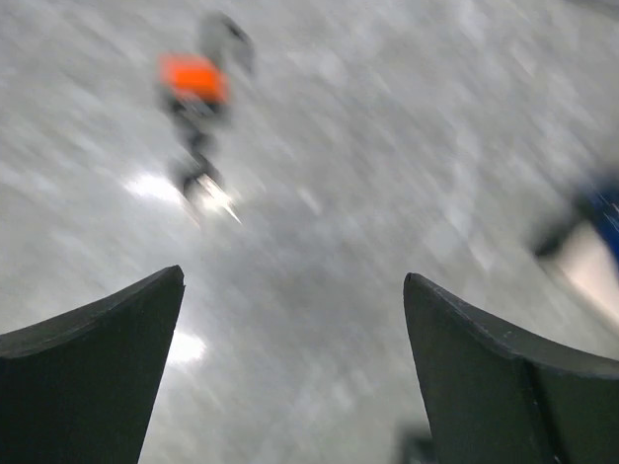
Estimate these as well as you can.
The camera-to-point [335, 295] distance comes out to 350 millimeters.
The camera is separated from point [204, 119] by 325 millimeters.
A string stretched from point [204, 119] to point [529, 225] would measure 323 millimeters.
